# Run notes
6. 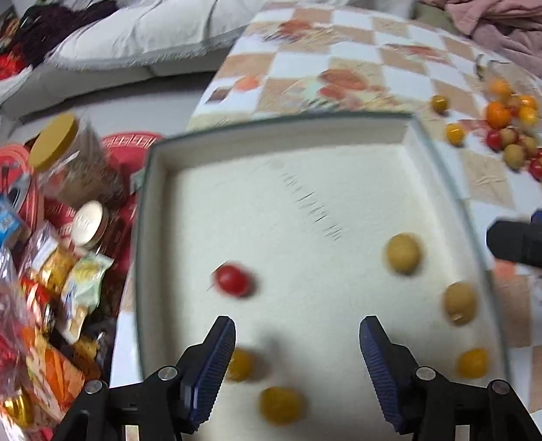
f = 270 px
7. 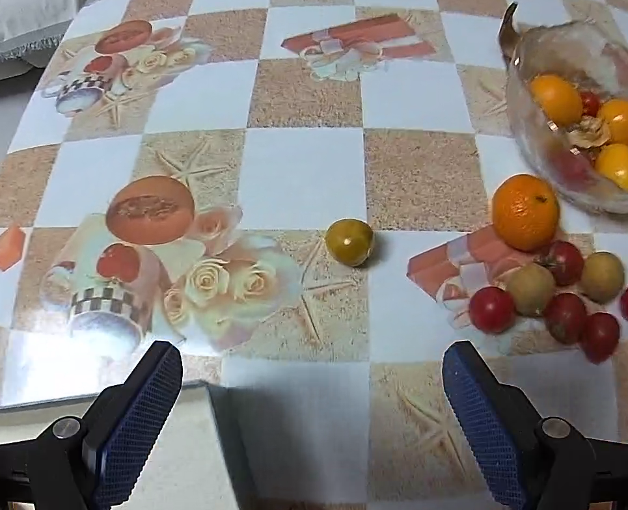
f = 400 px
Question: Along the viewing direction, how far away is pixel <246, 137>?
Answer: 21.9 cm.

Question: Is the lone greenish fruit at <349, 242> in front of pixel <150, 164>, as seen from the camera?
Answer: Yes.

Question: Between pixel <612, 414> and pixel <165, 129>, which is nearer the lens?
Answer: Pixel <612, 414>.

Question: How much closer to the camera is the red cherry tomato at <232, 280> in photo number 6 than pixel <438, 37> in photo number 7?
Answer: 10.0 cm.

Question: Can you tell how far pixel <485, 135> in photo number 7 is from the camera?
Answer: 21.4 cm.

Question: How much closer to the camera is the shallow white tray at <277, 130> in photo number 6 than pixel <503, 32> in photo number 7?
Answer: 3.9 cm.

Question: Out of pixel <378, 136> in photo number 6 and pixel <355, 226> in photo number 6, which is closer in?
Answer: Pixel <355, 226> in photo number 6.

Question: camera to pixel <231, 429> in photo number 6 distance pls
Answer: 12.0 cm.

